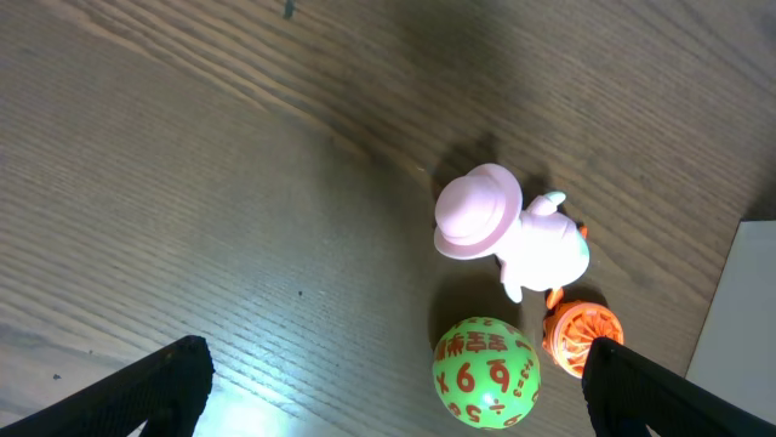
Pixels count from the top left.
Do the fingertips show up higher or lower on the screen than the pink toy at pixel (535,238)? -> lower
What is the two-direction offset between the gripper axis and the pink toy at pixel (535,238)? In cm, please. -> right: 9.3, then down: 4.9
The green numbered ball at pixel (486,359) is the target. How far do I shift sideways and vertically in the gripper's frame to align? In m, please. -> right: 0.055, then down: 0.097
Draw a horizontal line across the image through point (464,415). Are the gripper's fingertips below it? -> no
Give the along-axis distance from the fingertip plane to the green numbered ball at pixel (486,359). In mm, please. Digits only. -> 94
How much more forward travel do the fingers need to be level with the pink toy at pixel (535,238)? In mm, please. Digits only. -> 149
